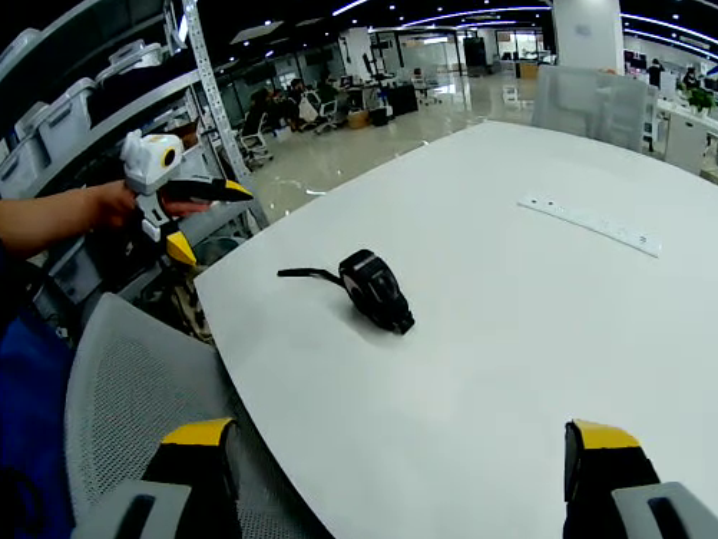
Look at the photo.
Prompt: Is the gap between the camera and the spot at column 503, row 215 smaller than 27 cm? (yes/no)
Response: No

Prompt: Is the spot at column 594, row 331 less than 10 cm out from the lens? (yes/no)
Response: No

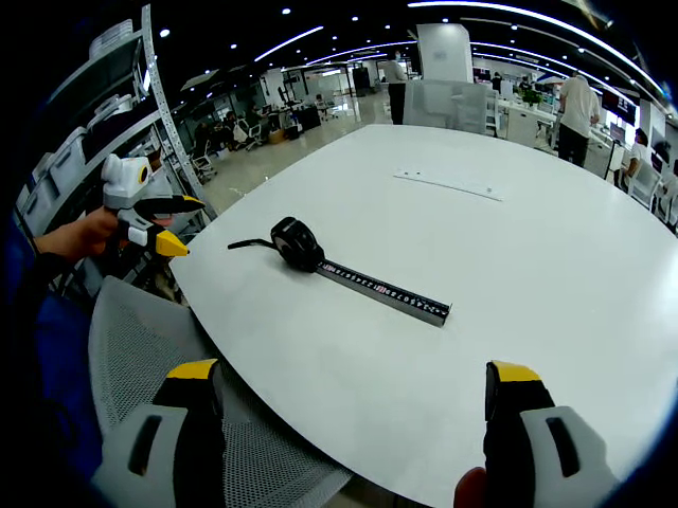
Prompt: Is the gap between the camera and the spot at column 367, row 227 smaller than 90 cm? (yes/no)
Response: Yes

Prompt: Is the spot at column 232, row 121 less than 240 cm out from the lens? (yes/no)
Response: No

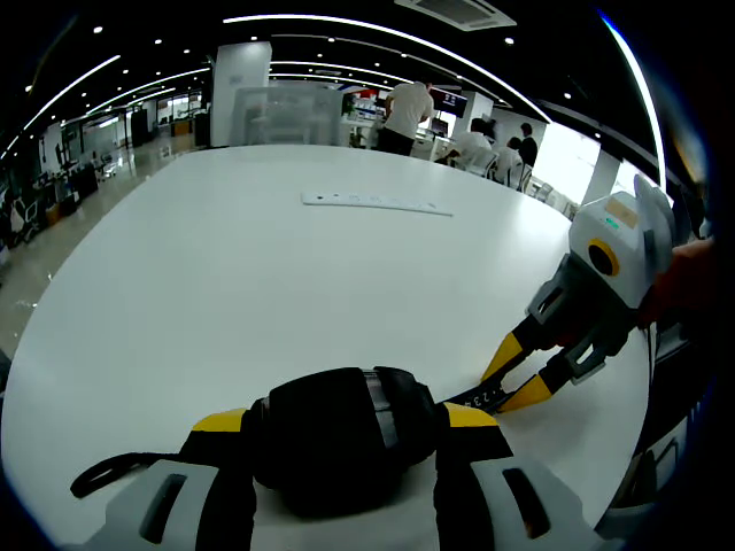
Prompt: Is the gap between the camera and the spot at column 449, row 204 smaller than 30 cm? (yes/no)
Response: No

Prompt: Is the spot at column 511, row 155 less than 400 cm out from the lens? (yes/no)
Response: Yes

